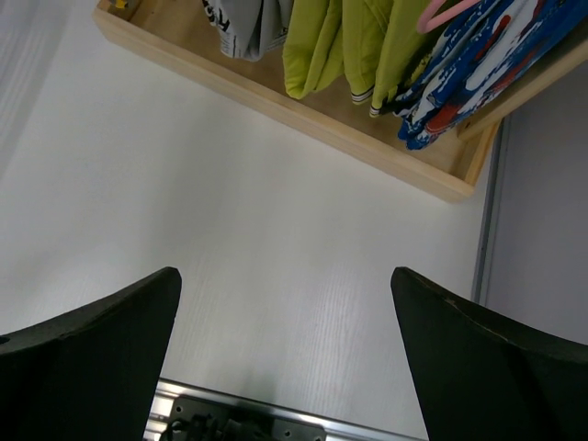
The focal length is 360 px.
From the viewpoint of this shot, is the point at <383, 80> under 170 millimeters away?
no
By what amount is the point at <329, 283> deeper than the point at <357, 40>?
195 millimeters
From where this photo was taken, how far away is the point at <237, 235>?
491 millimeters
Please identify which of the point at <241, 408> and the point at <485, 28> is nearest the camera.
the point at <485, 28>
